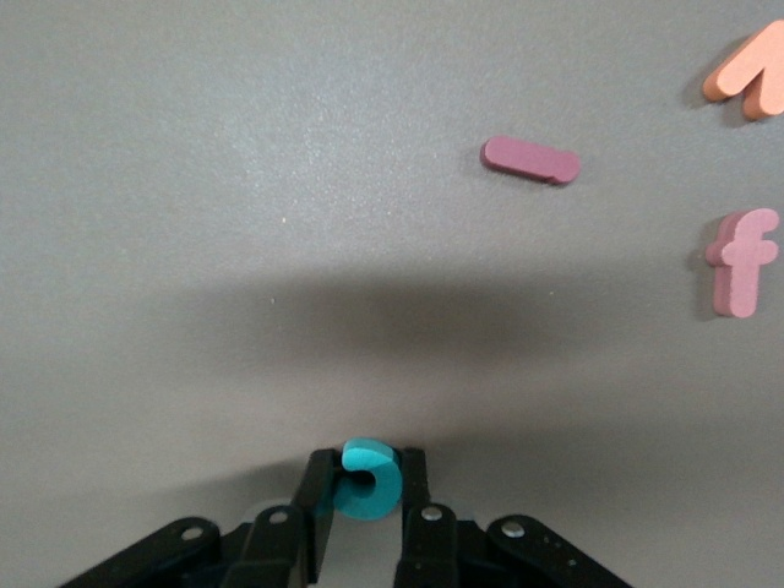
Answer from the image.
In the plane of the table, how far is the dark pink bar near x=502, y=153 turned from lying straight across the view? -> 12 deg
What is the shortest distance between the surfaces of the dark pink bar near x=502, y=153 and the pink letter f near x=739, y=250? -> 4.8 cm
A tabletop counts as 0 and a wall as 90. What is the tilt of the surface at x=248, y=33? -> 0 deg
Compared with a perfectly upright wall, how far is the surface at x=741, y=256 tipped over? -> 89 deg
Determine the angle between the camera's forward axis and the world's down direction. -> 7 deg
